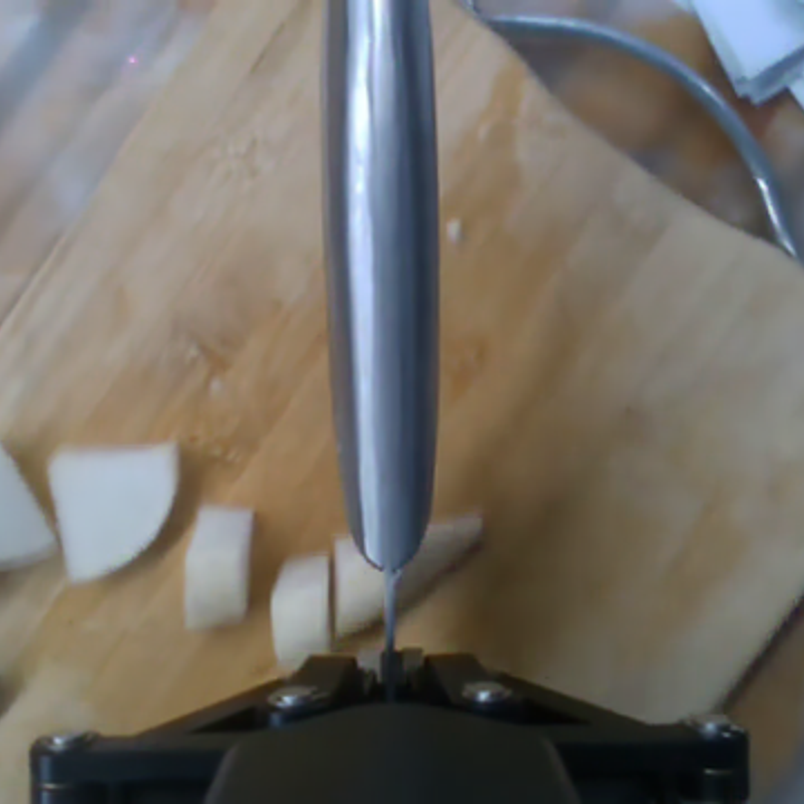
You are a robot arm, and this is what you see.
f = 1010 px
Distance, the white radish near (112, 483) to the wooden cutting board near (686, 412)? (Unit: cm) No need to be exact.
Approximately 17 centimetres.
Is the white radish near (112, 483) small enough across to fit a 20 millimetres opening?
no
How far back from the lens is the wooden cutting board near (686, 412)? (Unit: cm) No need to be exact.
Looks like 30 centimetres.
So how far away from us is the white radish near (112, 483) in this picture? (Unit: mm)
Roughly 285 millimetres from the viewpoint.
